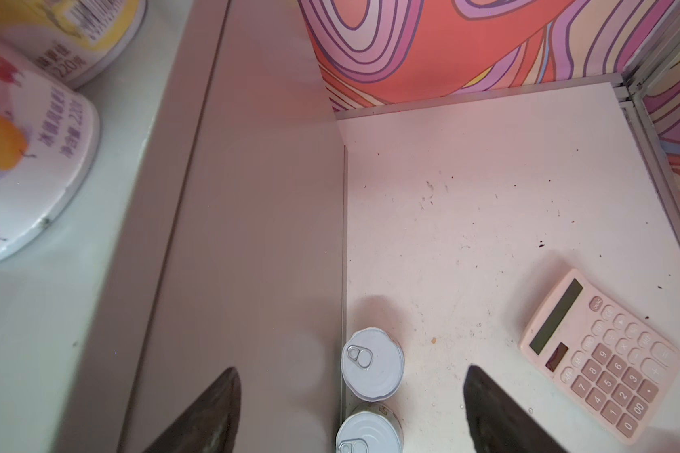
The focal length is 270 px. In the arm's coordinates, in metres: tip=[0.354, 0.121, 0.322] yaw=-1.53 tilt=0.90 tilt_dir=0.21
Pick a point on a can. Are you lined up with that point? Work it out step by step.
Can: at (372, 354)
Where the gripper would land, going straight down: (391, 362)
Error right in the image ≈ -0.022 m
Error up in the image ≈ 0.009 m
Image right, in the arm's axes = (cos(yaw), sin(yaw)) = (cos(-1.53), sin(-1.53)) = (0.041, -0.999)
Image up, in the arm's axes = (-sin(yaw), cos(yaw)) = (0.999, 0.041)
Move = error right × image right + error up × image up = -0.022 × (0.041, -0.999) + 0.009 × (0.999, 0.041) = (0.008, 0.022) m
New position = tip + move = (0.354, 0.121) + (0.008, 0.022) = (0.362, 0.143) m
Length of the move = √(0.008² + 0.022²) = 0.023 m
Lined up (within 0.02 m)? 0.023 ≥ 0.02, so no
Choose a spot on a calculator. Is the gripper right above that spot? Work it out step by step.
Calculator: at (609, 361)
Where the gripper would land, going straight down: (391, 362)
Error right in the image ≈ 0.245 m
Error up in the image ≈ -0.001 m
Image right, in the arm's axes = (cos(yaw), sin(yaw)) = (cos(-1.53), sin(-1.53)) = (0.041, -0.999)
Image up, in the arm's axes = (-sin(yaw), cos(yaw)) = (0.999, 0.041)
Move = error right × image right + error up × image up = 0.245 × (0.041, -0.999) + (-0.001) × (0.999, 0.041) = (0.009, -0.245) m
New position = tip + move = (0.354, 0.121) + (0.009, -0.245) = (0.363, -0.124) m
Length of the move = √(0.009² + (-0.245)²) = 0.245 m
Lined up (within 0.02 m)? 0.245 ≥ 0.02, so no
